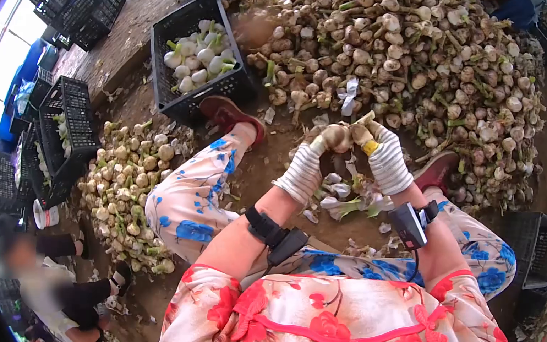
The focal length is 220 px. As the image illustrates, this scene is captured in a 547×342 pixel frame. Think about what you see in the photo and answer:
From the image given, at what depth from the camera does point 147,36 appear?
78.1 centimetres

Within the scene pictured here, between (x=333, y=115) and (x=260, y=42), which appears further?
(x=260, y=42)

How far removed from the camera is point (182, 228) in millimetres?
359

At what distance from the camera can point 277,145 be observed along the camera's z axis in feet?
2.374

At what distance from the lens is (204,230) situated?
369 millimetres

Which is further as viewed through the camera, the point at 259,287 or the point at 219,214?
the point at 219,214

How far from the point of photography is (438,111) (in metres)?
0.548

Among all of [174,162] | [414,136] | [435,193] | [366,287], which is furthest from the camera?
[174,162]

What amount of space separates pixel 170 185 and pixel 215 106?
33.1 centimetres

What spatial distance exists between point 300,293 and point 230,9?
1099 millimetres

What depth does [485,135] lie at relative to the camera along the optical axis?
0.403 metres

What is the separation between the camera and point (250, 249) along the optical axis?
11.98 inches

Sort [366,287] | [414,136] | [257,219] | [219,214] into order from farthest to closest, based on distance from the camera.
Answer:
[414,136]
[219,214]
[257,219]
[366,287]

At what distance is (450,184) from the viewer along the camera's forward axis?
54.5cm

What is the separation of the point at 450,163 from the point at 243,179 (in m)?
0.691

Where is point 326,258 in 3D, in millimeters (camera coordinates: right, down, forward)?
(88, 152, 346)

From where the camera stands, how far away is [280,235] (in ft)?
1.062

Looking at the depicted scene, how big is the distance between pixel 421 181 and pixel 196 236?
2.017ft

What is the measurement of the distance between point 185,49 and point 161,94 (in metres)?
0.212

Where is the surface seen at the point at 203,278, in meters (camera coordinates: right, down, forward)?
(-0.098, 0.145, 0.262)

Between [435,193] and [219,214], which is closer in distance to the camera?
[219,214]

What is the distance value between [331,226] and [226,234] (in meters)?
0.436

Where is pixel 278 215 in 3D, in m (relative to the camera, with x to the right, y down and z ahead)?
(0.008, 0.068, 0.326)
